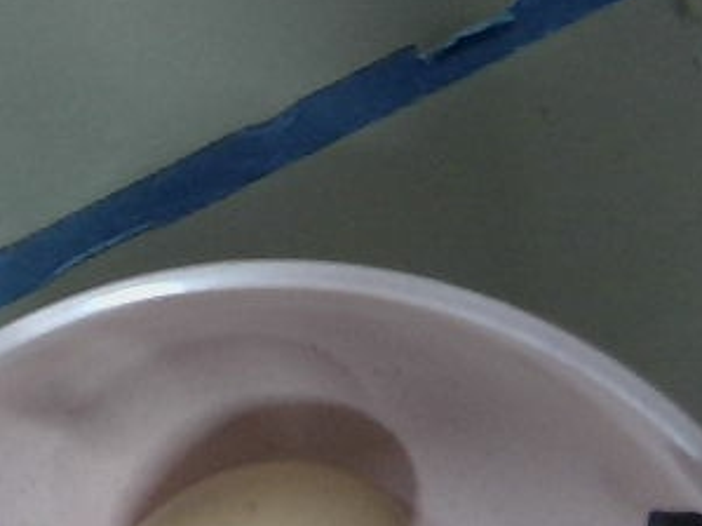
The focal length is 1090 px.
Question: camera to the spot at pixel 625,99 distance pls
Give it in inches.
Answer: It's roughly 8.1 inches from the lens.

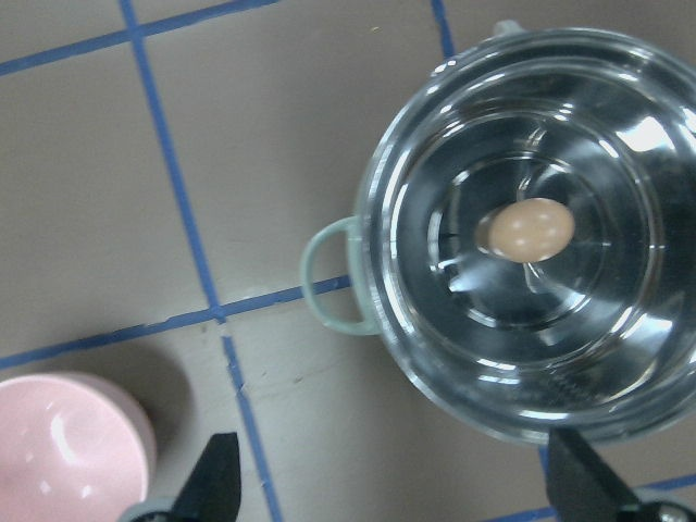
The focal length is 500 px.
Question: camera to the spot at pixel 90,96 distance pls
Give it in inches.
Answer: It's roughly 16.6 inches from the lens.

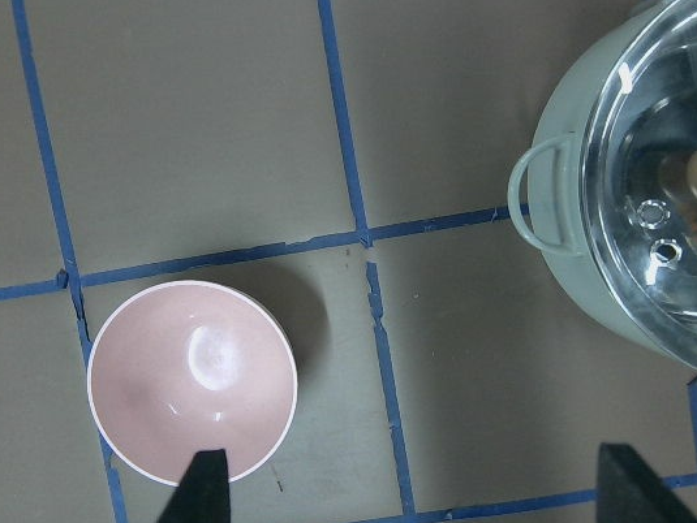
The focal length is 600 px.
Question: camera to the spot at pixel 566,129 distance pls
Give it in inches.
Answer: It's roughly 14.3 inches from the lens.

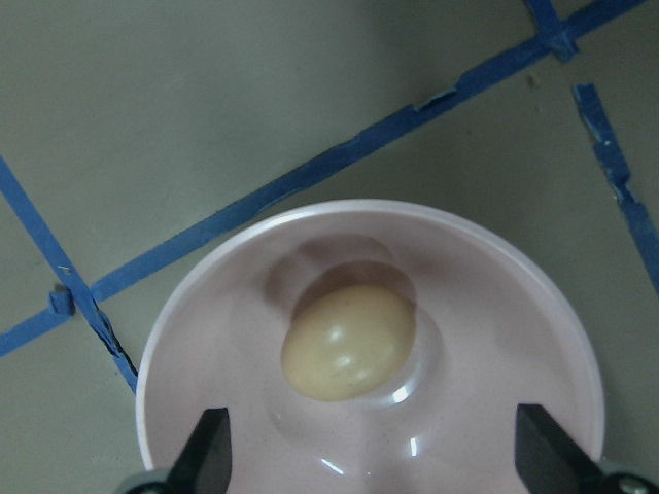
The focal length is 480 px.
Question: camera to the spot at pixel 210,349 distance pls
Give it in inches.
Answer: It's roughly 7.1 inches from the lens.

